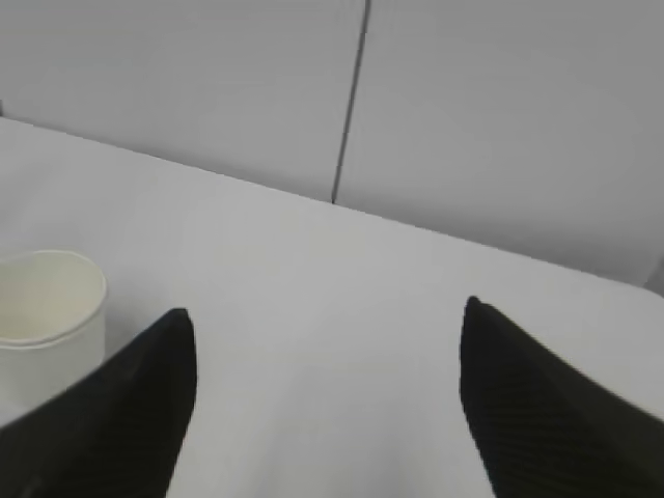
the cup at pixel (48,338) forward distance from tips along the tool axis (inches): 5.1
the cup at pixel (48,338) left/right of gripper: left
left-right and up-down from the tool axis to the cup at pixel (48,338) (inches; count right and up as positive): -5.8, -3.6
